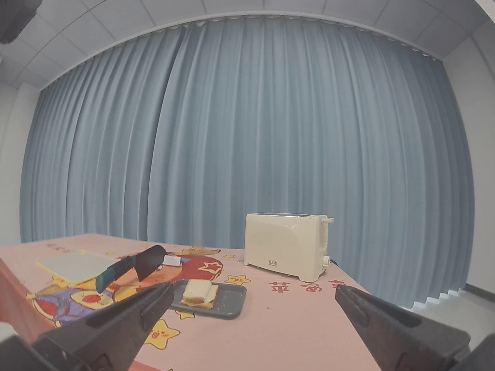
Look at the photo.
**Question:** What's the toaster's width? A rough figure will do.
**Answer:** 0.15 m.

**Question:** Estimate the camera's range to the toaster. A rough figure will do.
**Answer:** 0.43 m.

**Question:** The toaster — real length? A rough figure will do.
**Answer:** 0.23 m.

